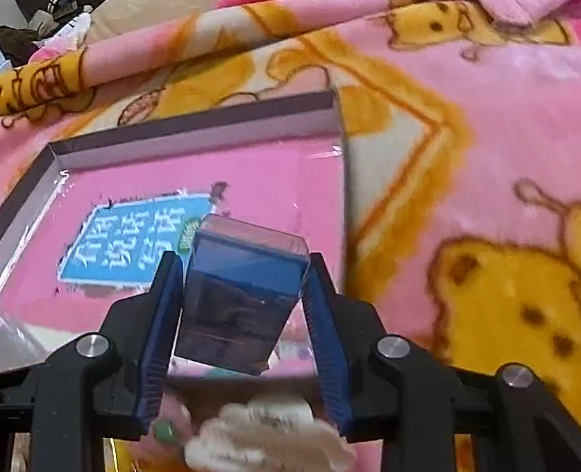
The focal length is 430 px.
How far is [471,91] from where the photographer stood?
32.3 cm

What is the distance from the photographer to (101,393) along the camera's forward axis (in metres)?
0.07

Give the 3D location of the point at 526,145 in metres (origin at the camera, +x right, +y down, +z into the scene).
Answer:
(0.173, -0.058, 0.271)

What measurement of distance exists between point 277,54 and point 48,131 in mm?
320

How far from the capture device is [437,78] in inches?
13.63

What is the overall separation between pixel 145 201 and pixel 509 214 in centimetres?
27.8

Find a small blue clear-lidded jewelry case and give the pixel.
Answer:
(239, 298)

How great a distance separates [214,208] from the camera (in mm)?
314

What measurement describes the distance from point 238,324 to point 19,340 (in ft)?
0.52

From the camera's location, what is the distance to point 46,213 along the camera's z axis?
0.37 m

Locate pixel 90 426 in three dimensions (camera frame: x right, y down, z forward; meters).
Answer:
(-0.030, 0.032, 0.058)

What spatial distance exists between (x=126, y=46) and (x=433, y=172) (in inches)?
15.65

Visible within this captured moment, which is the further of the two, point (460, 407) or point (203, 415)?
point (203, 415)

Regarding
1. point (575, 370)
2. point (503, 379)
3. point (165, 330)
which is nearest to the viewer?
point (503, 379)

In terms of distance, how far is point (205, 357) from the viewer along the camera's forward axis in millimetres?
129

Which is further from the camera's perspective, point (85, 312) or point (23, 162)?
point (23, 162)

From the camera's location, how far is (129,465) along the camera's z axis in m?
0.19

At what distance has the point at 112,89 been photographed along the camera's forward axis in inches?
20.12
